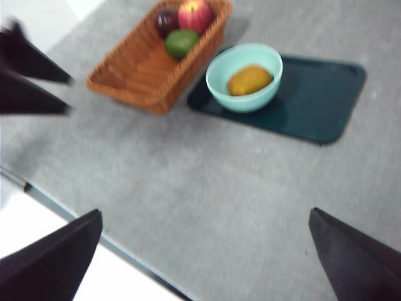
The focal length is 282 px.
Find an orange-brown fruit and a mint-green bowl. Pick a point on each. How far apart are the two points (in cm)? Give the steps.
Orange-brown fruit: at (250, 81), depth ≈ 44.6 cm
Mint-green bowl: at (241, 101), depth ≈ 41.8 cm
Offset across the image ≈ 4.0 cm
Depth offset = 44.6 - 41.8 = 2.8 cm
Distance = √(offset across the image² + depth offset²) = √(4.0² + 2.8²) = 4.9 cm
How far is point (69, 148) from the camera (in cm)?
53.7
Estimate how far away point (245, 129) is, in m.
0.45
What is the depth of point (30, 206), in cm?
48.5
